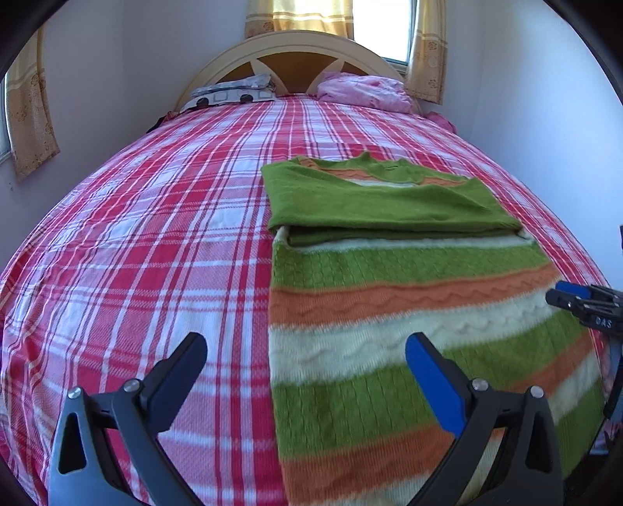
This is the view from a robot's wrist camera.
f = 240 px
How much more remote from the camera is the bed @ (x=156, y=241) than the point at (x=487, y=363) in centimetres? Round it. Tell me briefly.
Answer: 11 centimetres farther.
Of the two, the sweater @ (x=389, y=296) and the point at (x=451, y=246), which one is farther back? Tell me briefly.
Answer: That's the point at (x=451, y=246).
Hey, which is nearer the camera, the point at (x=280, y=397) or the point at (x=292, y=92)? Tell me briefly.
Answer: The point at (x=280, y=397) is closest.
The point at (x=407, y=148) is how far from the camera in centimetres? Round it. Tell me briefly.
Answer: Roughly 52 centimetres from the viewpoint.
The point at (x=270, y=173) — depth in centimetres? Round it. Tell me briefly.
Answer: Around 31 centimetres.
